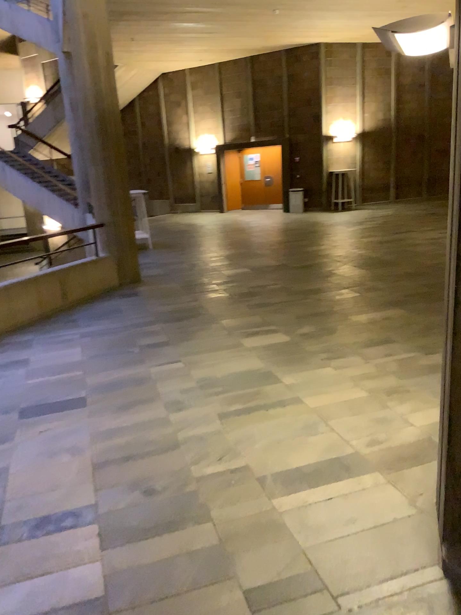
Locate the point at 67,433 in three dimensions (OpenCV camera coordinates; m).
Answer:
(-1.04, 0.80, 3.27)

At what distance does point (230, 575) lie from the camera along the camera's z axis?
206cm

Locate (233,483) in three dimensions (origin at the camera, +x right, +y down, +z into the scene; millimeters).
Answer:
(15, 903, 2641)

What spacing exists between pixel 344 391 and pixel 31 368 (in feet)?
8.73

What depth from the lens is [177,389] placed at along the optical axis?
3.79 meters

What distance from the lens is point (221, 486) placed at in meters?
2.63

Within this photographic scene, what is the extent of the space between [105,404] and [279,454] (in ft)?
4.59

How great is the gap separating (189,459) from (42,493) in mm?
783

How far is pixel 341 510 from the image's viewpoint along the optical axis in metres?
2.38

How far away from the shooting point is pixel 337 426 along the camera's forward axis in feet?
10.3

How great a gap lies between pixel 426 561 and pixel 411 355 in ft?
7.42

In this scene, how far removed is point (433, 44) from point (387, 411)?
216 cm

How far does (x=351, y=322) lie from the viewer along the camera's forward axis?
4.98 m

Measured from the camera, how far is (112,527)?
2.37m

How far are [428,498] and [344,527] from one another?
18.1 inches

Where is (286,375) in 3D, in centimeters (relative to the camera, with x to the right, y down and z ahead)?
(43, 52, 394)

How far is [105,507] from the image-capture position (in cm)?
252

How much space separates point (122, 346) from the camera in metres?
4.81
